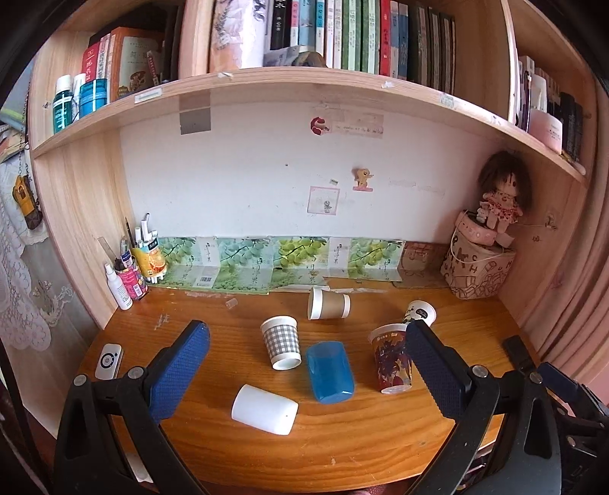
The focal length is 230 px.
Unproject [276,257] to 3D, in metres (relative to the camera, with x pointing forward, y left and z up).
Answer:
(0.644, 0.079, -0.009)

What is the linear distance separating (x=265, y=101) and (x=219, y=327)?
50.5 cm

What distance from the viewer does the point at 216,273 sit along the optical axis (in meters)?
0.630

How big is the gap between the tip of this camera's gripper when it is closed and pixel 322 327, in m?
0.383

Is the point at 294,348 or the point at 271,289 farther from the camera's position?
the point at 271,289

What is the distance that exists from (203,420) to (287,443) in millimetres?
144

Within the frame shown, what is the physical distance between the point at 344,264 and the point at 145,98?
0.605 meters

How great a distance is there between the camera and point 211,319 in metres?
0.488

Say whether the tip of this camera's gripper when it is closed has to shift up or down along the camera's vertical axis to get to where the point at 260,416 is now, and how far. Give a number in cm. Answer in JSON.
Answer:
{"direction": "down", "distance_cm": 20.0}

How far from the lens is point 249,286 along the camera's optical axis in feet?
1.945

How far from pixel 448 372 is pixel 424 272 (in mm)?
678

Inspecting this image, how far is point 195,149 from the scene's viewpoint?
1.558 ft

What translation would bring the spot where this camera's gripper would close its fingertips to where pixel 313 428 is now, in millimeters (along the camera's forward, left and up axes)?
(171, -14, -247)

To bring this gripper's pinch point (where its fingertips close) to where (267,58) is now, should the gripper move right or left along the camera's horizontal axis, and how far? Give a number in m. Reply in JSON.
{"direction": "left", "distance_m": 0.047}

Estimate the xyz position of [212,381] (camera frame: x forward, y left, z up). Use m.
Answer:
(0.361, 0.170, -0.234)

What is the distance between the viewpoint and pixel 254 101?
1.387 ft

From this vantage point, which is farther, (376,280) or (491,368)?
(376,280)

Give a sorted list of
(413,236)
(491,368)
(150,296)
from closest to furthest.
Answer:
1. (491,368)
2. (150,296)
3. (413,236)

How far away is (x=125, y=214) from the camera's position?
0.509m

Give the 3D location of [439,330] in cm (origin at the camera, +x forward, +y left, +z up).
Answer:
(47.3, -32.1, -18.2)

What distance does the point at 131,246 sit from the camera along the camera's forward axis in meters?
0.504

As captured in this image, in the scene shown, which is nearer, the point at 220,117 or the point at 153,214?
the point at 220,117

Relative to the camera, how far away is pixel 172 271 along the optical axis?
62.1cm

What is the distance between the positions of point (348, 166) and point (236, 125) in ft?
0.904

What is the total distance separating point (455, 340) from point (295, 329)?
0.377 metres

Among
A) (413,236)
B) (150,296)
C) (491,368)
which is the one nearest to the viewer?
(491,368)

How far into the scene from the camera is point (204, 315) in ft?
1.636
